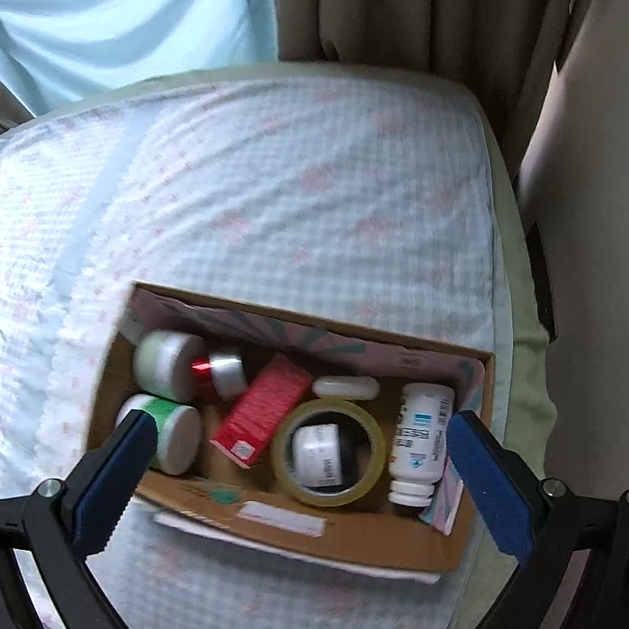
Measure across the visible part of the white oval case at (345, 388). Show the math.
Physical size ≈ 5.8 cm
Edge pixels: (311, 388), (379, 388)
Size in pixels = 379 - 311 = 68 px
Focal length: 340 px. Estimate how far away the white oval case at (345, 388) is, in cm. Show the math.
Distance = focal length * physical size / size in pixels = 340 * 5.8 / 68 = 29.0 cm
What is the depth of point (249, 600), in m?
0.25
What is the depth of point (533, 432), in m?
0.29
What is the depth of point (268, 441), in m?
0.28
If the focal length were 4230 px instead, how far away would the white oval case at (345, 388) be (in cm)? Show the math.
Distance = focal length * physical size / size in pixels = 4230 * 5.8 / 68 = 360.8 cm
